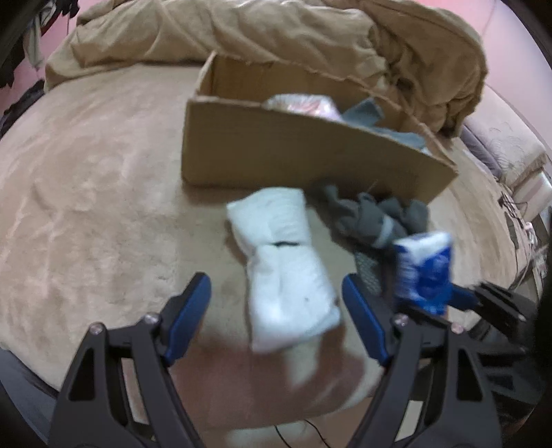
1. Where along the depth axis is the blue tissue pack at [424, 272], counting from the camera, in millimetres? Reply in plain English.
I'd estimate 109 mm.
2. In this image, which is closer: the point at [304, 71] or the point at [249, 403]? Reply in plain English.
The point at [249, 403] is closest.
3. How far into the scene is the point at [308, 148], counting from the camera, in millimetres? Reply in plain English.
About 119 mm.
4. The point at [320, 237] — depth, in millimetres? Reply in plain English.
Approximately 149 mm.
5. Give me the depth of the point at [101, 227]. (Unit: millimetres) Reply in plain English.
Estimated at 107 mm.
